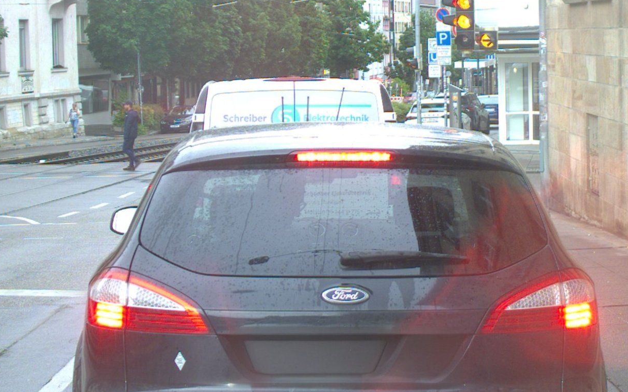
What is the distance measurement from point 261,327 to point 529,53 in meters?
37.4

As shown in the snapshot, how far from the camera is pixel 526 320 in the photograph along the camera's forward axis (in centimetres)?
532

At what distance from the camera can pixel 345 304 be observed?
5268 mm

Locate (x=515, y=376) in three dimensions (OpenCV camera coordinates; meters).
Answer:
(0.60, 0.54, 5.31)

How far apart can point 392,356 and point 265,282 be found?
445 mm

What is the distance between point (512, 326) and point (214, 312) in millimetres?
899

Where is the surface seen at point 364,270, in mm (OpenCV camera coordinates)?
(150, 218, 5215)

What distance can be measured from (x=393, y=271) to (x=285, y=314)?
13.6 inches

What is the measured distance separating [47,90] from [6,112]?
5.01 meters

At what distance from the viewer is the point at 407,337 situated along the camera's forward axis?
17.2 feet

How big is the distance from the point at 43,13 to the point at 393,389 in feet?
242

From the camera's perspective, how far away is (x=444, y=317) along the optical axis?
17.2ft

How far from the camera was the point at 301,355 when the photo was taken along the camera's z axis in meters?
5.29

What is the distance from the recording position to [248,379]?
17.3 ft

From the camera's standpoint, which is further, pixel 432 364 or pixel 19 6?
pixel 19 6

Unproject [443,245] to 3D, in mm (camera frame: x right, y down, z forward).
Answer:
(381, 146, 5188)

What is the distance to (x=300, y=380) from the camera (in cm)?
527

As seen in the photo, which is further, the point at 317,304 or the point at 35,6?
the point at 35,6

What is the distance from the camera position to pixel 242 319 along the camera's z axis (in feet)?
17.2

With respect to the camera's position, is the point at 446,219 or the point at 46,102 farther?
the point at 46,102

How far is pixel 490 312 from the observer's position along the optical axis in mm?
5370
